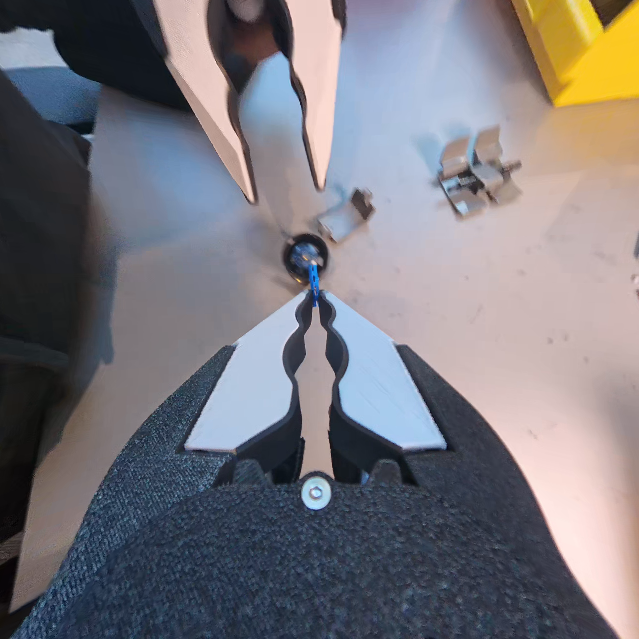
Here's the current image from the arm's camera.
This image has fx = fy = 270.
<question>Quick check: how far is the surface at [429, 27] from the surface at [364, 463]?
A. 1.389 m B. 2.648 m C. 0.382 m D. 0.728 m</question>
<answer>C</answer>
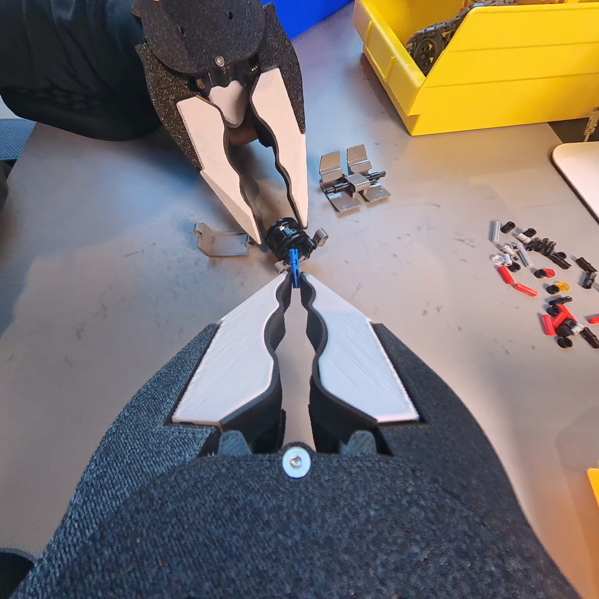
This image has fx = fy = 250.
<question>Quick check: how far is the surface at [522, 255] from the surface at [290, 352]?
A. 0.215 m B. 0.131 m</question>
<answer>A</answer>
